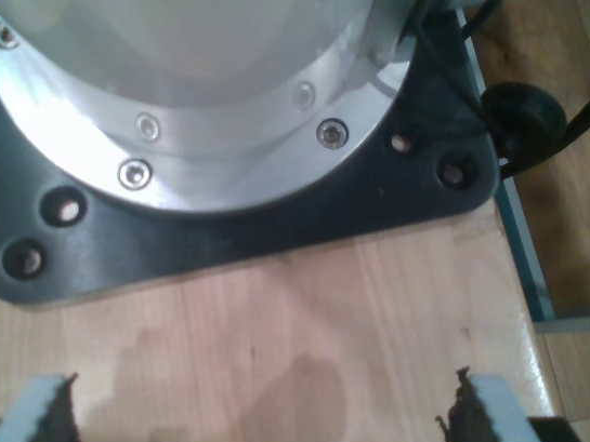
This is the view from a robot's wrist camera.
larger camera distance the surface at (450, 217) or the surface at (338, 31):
The surface at (450, 217)
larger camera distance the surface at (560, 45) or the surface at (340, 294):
The surface at (560, 45)
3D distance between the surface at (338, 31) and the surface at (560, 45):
90 cm
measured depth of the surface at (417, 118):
19 cm
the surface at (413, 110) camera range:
19 cm
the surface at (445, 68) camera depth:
17 cm
